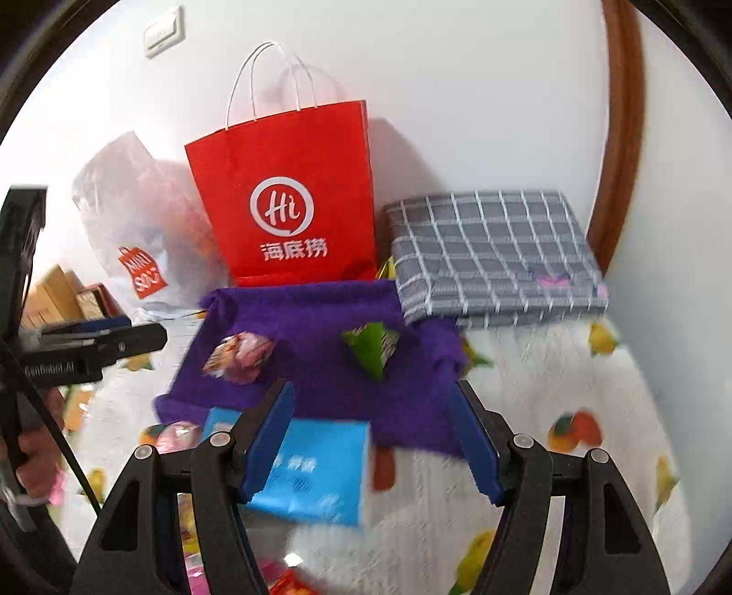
What's the straight distance from pixel (352,164) over to pixel (293,346) in centimetres? Answer in a sentence.
Pixel (352,164) and pixel (293,346) are 23.5 centimeters apart.

Work out how far pixel (547,462) is from the camera's viewpoint. (Unit: centimetres) Answer in a sentence.
Pixel (547,462) sits 6.0 centimeters from the camera.

Depth order question: does pixel (293,346) come after pixel (352,164) going away from the camera? Answer yes or no.
yes

How far is pixel (222,510) from where the picture was taken in centimetres? Answer in a sentence.
Relative to the camera, pixel (222,510) sits at a depth of 4.3 centimeters.

quick check: pixel (468,441) or pixel (391,160) closer to cam? Answer in a sentence.
Of pixel (391,160) and pixel (468,441), the one nearer the lens is pixel (468,441).

